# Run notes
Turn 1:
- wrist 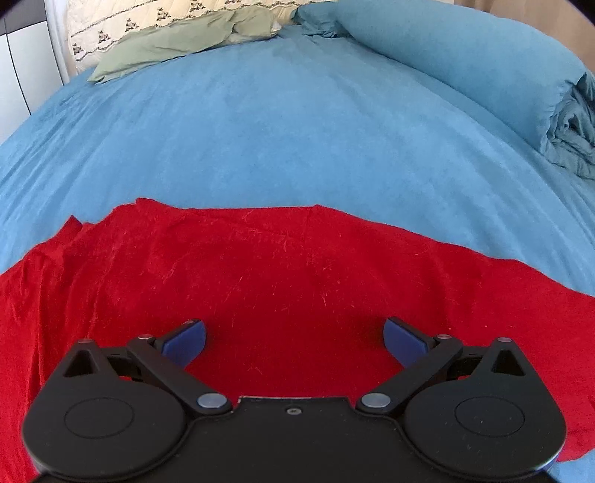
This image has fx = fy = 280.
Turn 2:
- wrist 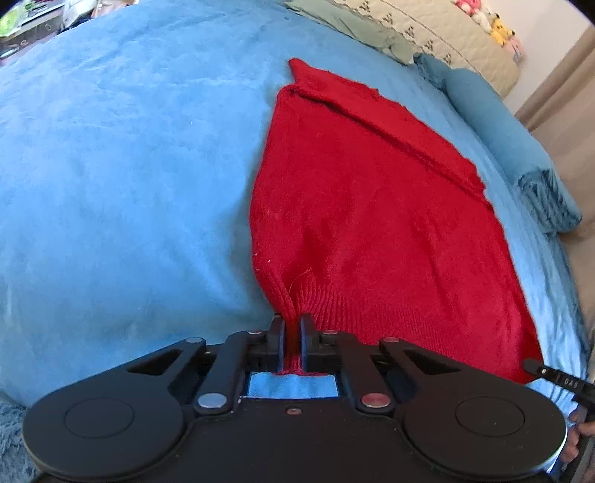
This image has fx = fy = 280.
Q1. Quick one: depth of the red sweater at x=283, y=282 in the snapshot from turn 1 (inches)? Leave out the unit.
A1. 6.3

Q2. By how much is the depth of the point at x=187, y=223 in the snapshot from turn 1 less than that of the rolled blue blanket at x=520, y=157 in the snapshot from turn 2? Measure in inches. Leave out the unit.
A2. 18.6

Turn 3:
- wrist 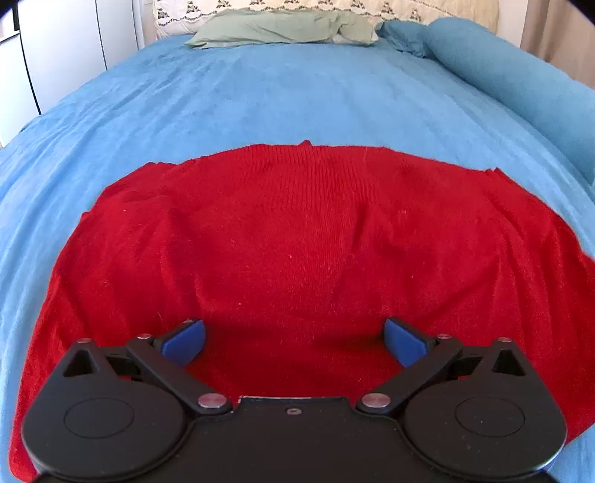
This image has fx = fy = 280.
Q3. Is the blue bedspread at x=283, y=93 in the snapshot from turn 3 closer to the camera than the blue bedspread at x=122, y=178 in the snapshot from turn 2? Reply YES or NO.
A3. NO.

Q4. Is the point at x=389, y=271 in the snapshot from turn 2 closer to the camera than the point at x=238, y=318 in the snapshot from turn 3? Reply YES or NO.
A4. NO.

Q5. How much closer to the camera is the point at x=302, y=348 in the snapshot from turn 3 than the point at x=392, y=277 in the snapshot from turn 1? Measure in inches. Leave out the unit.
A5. 1.3

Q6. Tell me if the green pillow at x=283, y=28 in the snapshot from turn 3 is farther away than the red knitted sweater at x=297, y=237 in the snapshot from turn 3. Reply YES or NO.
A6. YES.

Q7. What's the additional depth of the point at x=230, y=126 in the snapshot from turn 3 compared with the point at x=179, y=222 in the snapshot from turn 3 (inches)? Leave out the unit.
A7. 4.6

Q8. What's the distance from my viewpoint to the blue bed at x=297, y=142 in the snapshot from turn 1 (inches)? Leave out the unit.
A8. 10.6

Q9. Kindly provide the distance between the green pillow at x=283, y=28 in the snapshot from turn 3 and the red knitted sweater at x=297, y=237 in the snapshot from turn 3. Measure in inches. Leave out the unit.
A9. 35.6

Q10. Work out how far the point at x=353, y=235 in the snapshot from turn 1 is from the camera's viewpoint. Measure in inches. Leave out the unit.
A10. 7.1

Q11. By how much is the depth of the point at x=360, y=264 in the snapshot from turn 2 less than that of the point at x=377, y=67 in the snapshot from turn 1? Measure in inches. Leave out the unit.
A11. 9.5

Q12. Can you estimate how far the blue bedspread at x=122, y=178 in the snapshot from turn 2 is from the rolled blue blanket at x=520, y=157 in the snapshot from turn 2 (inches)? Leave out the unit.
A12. 42.0

